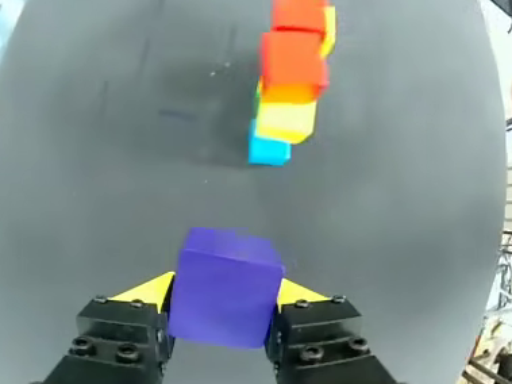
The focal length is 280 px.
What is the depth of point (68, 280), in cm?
24.1
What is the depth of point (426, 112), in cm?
24.0
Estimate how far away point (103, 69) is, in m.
0.263
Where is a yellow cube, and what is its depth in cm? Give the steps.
Location: (288, 122)
Edge pixels: (257, 121), (314, 123)
Apparent size = sqrt((314 - 257)^2 + (123 - 121)^2) = 57 px
True size ≈ 3.3 cm
Distance = focal length * true size / apparent size = 280 * 3.3 / 57 = 16.2 cm
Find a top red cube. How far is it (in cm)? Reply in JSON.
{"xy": [296, 6], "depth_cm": 13.3}
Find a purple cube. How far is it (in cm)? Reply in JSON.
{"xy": [227, 271], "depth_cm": 7.5}
